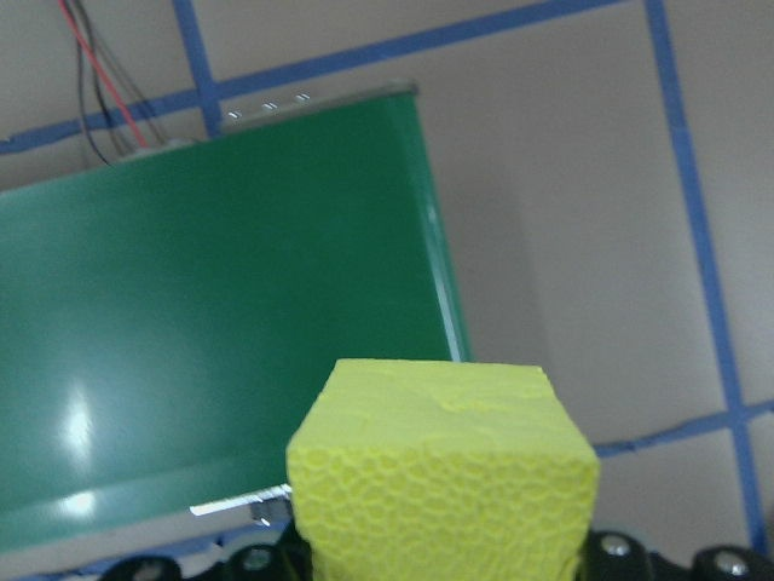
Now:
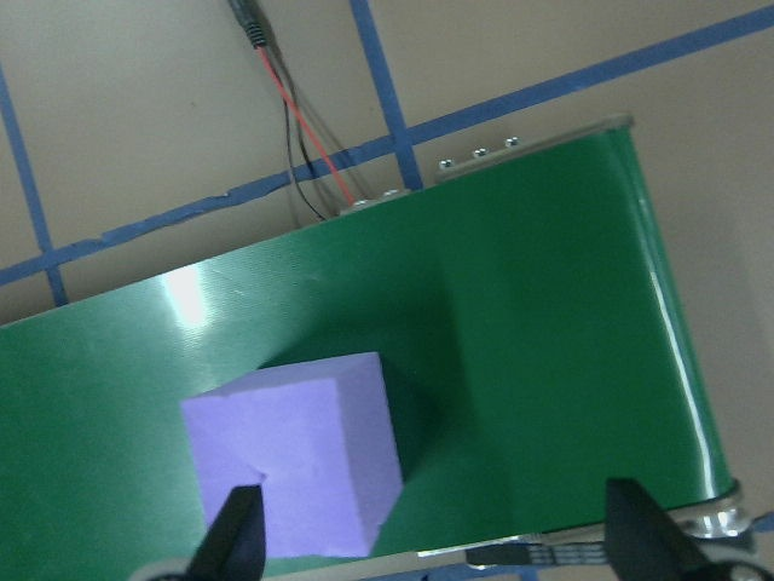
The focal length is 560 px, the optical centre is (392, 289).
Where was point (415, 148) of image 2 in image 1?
[221, 102]
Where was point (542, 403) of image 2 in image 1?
[324, 357]
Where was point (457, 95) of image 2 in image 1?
[266, 52]
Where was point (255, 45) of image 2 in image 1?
out of view
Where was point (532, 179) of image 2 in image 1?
[318, 135]
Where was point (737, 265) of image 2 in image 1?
[520, 236]
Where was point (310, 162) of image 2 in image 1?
[107, 112]
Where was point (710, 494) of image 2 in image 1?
hidden
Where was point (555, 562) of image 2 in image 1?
hidden
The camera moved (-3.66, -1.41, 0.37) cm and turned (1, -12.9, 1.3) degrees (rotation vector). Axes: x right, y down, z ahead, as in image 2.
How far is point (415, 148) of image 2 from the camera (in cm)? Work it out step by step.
Same point in image 1: (221, 102)
Lens distortion: small
Without the rotation = (221, 102) rotated by (-1, 12.9, -1.3) degrees = (349, 123)
Parallax in x = 349 - 415 = -66 px
Pixels from centre = 349 - 392 = -43 px
Depth = (focal length * move right - pixels from centre * move ahead) / parallax = (560 * (-3.66) - (-43) * 0.37) / (-66) = (-2049.6 - (-15.91)) / (-66) = -2033.69 / (-66) = 30.8 cm
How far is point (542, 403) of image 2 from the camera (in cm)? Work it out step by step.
Same point in image 1: (324, 357)
Lens distortion: small
Without the rotation = (324, 357) rotated by (-1, 12.9, -1.3) degrees = (452, 367)
Parallax in x = 452 - 542 = -90 px
Pixels from centre = 452 - 392 = 60 px
Depth = (focal length * move right - pixels from centre * move ahead) / parallax = (560 * (-3.66) - 60 * 0.37) / (-90) = (-2049.6 - 22.2) / (-90) = -2071.8 / (-90) = 23.0 cm
